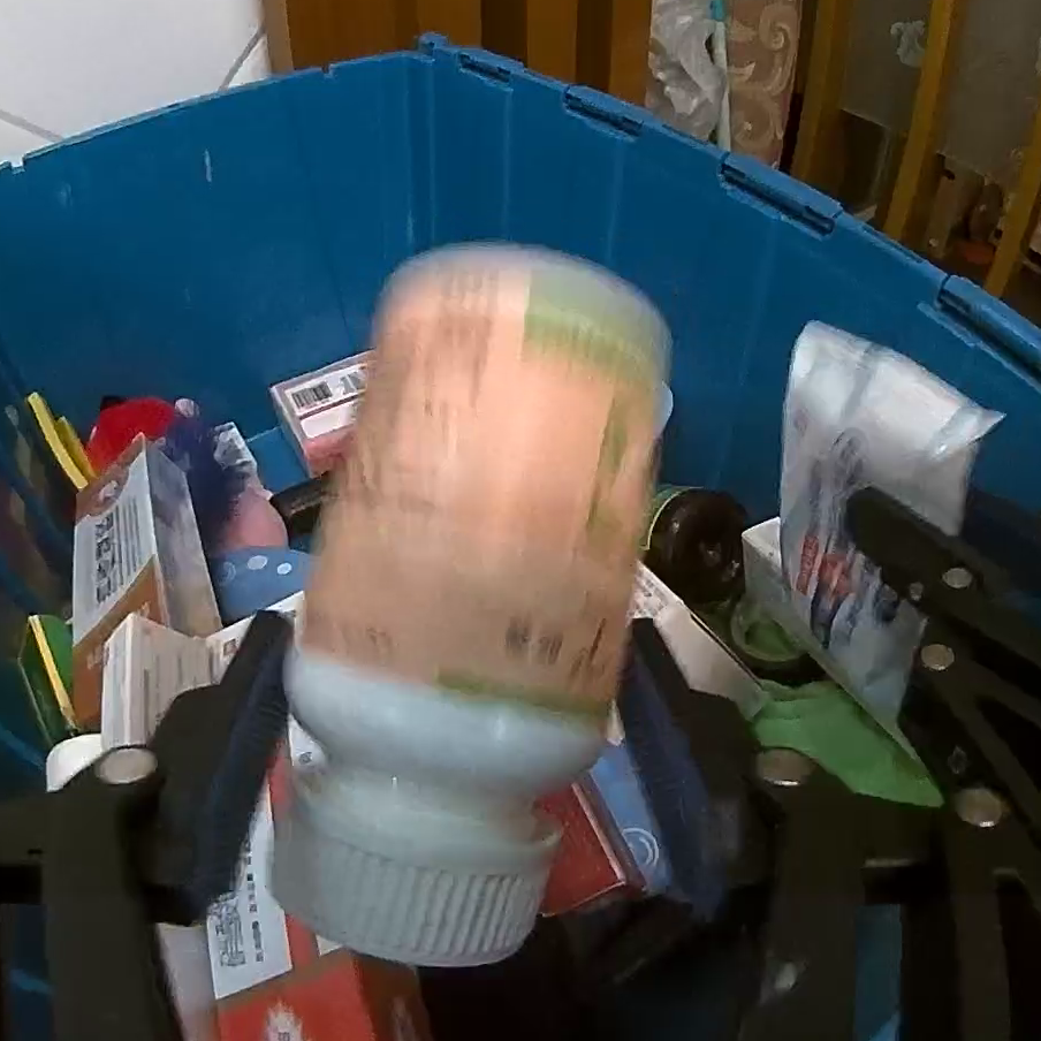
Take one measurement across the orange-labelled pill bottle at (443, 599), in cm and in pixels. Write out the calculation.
Physical span ≈ 4.5 cm
Edge pixels: (311, 565), (628, 648)
Span in the image = √((628 − 311)² + (648 − 565)²) = 328 px
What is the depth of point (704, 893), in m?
0.064
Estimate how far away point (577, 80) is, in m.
0.778
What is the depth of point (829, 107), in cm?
102.6
